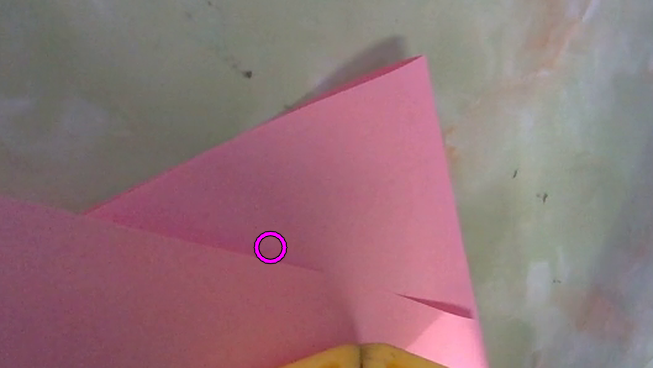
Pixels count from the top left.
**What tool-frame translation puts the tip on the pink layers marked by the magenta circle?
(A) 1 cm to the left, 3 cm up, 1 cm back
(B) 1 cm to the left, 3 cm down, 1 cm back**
A

